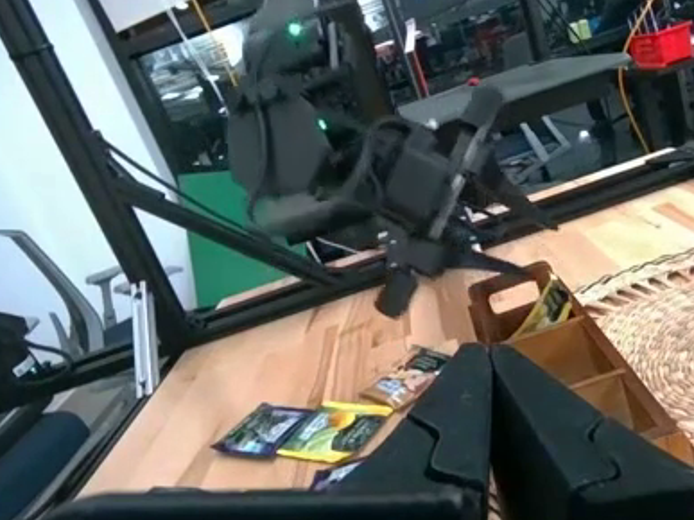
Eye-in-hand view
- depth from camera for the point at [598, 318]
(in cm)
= 46.3
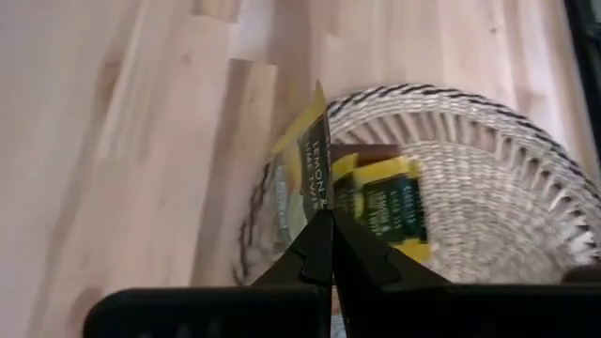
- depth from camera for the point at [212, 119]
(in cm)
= 26.0
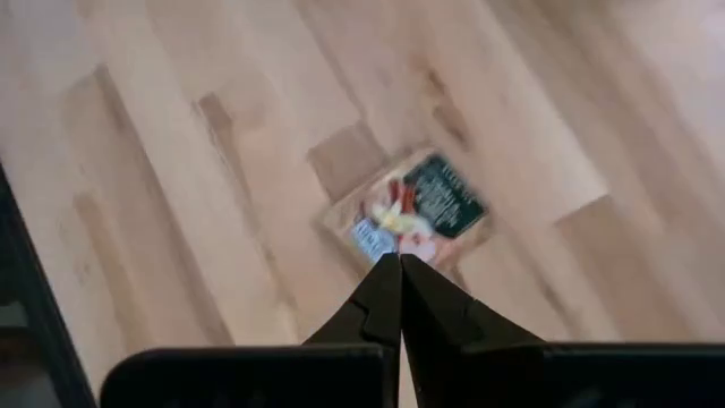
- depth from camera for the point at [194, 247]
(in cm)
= 21.5
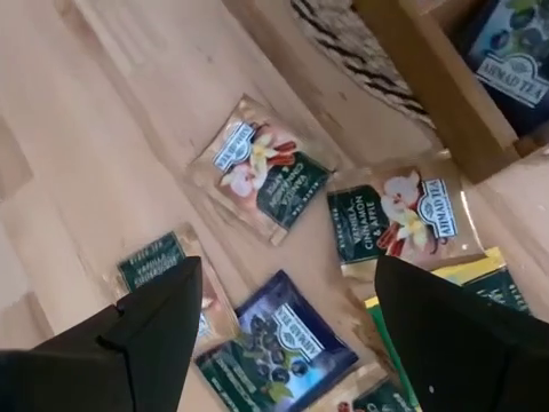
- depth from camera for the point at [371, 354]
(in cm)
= 20.4
